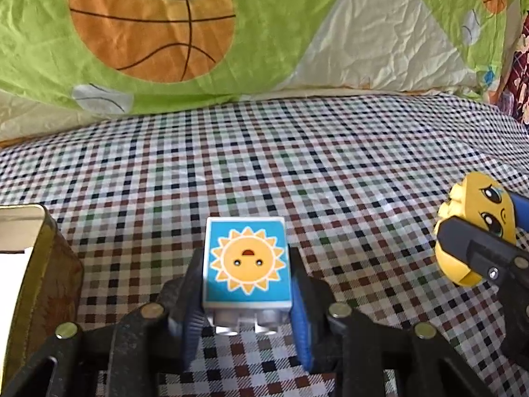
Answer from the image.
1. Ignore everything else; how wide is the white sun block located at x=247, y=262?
The real width of the white sun block located at x=247, y=262 is roughly 1.2 in.
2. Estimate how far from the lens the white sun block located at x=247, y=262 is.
The camera's distance to the white sun block located at x=247, y=262 comes out to 4.0 in.
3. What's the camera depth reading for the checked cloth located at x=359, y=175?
The camera is separated from the checked cloth located at x=359, y=175 by 9.3 in.
